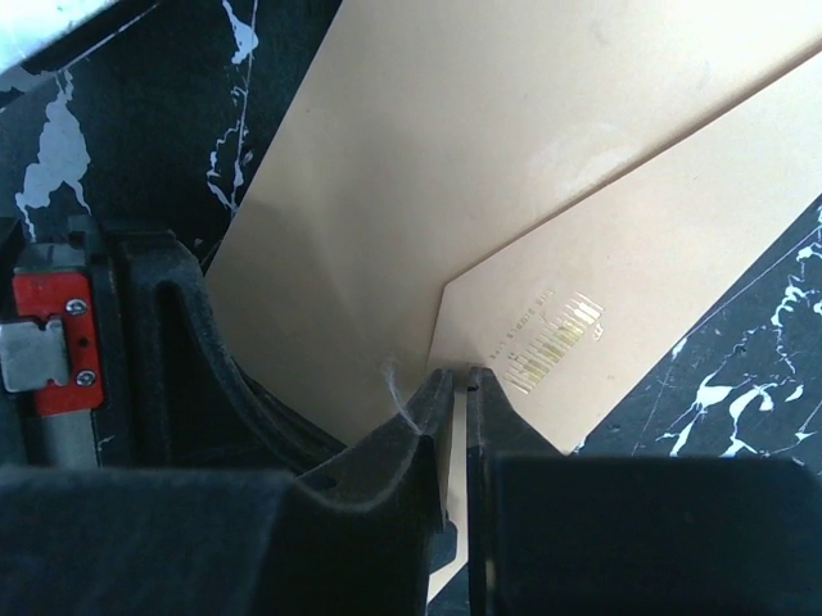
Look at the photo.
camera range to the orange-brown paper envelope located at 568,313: 14 centimetres
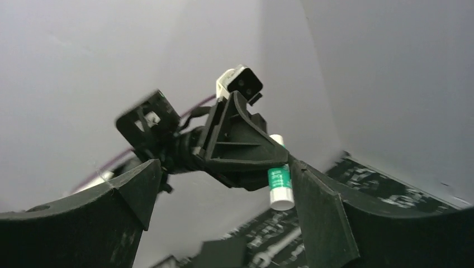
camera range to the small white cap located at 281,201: 20 centimetres
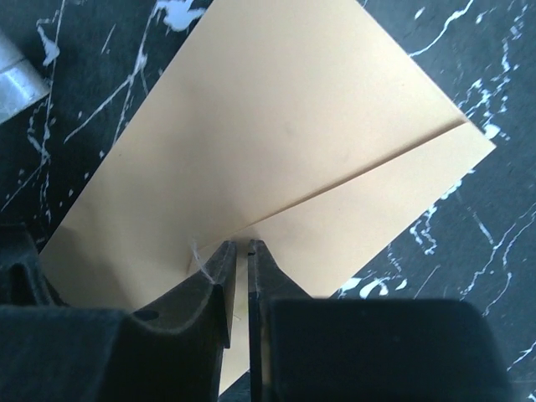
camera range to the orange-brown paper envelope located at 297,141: 13 centimetres
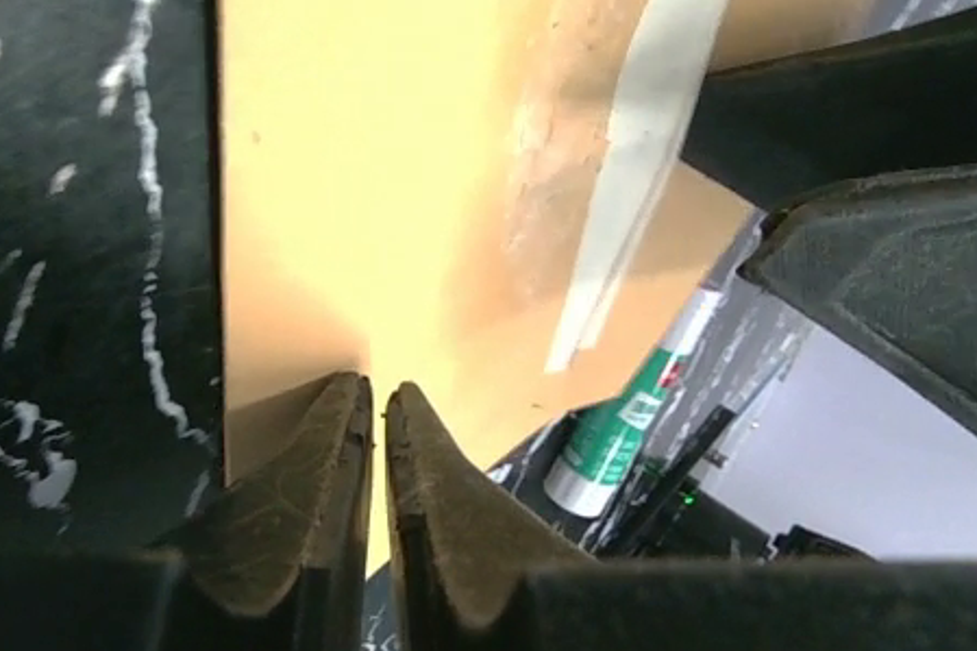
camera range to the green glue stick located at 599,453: 29 centimetres
